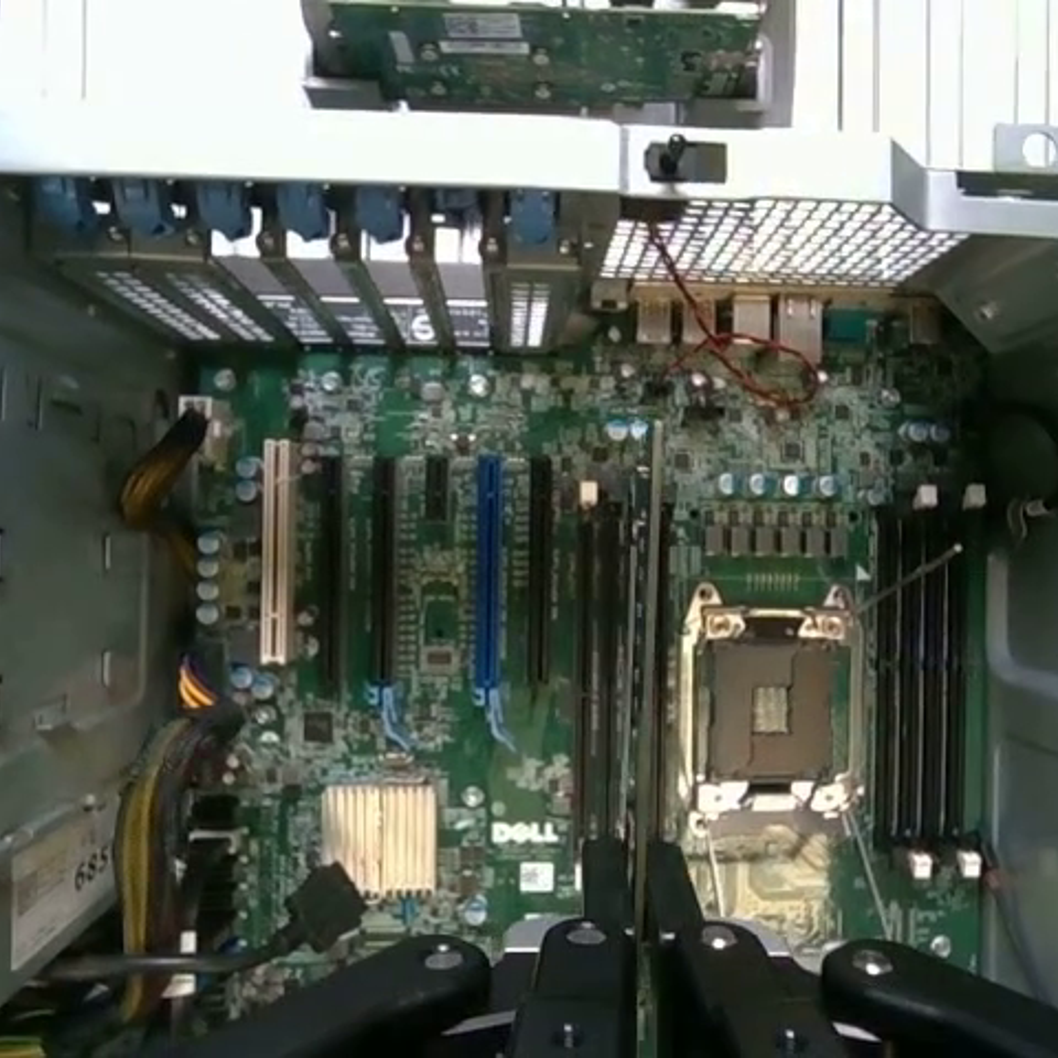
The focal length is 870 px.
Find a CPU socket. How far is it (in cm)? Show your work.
Position in the image: (757, 677)
Opposite edges: (770, 607), (770, 812)
Apparent size = 812 - 607 = 205 px
Real size ≈ 8.3 cm
Distance = focal length * real size / apparent size = 870 * 8.3 / 205 = 35.2 cm
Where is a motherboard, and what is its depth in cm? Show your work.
Position in the image: (435, 629)
Opposite edges: (196, 644), (972, 631)
Apparent size = sqrt((972 - 196)^2 + (644 - 631)^2) = 776 px
Real size ≈ 31.1 cm
Distance = focal length * real size / apparent size = 870 * 31.1 / 776 = 34.9 cm
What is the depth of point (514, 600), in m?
0.352
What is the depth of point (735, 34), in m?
0.300
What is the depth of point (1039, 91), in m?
0.389
